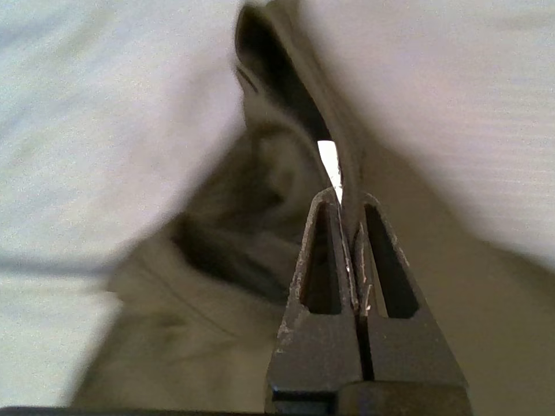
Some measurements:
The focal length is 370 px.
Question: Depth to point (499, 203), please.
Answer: approx. 211 mm

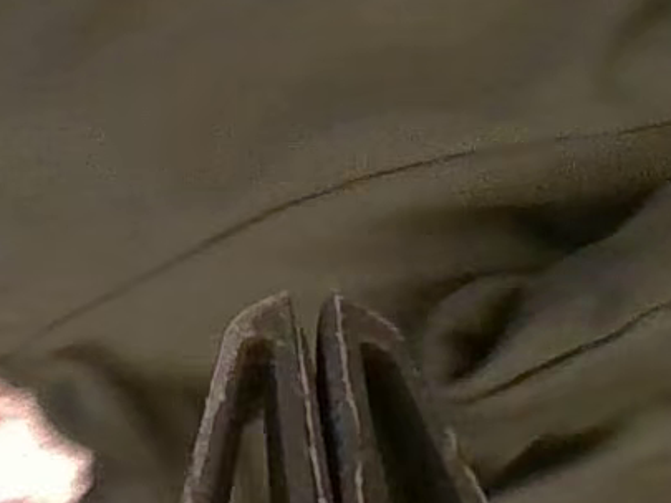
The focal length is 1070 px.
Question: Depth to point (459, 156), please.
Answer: approx. 209 mm

